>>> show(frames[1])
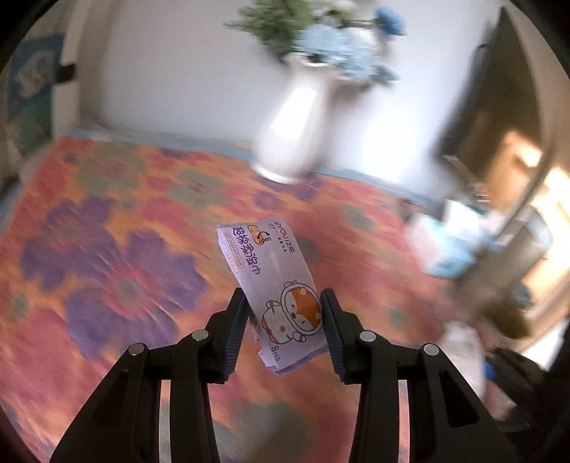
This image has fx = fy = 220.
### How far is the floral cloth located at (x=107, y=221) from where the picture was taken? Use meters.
0.144

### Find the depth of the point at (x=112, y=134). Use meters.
0.209

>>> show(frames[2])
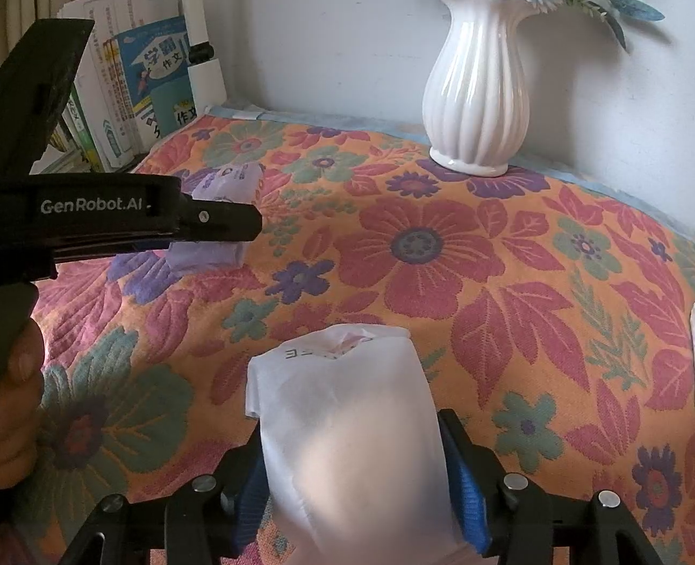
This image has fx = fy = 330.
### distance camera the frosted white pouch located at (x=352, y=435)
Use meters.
0.083

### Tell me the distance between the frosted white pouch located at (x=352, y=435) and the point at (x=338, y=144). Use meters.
0.278

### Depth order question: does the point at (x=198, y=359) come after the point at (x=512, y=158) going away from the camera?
no

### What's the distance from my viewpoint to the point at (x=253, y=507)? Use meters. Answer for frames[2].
0.069

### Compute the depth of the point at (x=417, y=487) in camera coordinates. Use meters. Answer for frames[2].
0.078

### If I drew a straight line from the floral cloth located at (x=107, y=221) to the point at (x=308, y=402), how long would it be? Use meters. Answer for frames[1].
0.208

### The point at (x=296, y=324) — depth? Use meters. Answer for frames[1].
0.106

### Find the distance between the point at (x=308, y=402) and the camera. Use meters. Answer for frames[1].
0.110

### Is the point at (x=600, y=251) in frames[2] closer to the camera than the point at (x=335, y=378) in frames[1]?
no

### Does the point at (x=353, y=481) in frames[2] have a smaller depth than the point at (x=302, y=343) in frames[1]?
yes

